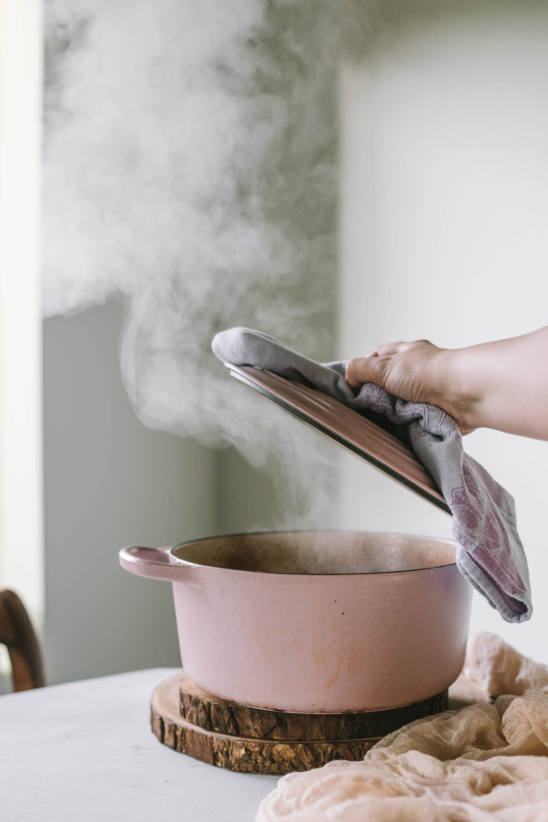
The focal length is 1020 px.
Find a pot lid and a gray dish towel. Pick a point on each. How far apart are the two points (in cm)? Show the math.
Pot lid: at (346, 428), depth ≈ 83.1 cm
Gray dish towel: at (440, 459), depth ≈ 85.4 cm
Offset in the image plane ≈ 8.5 cm
Depth offset = 85.4 - 83.1 = 2.3 cm
Total distance = √(offset in the image plane² + depth offset²) = √(8.5² + 2.3²) = 8.8 cm
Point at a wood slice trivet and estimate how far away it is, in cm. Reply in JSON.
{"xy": [259, 731], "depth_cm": 88.9}
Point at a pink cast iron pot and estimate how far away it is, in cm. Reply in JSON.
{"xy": [314, 616], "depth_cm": 84.7}
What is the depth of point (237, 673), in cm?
87.9
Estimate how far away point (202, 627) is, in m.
0.899
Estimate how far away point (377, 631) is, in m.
0.858
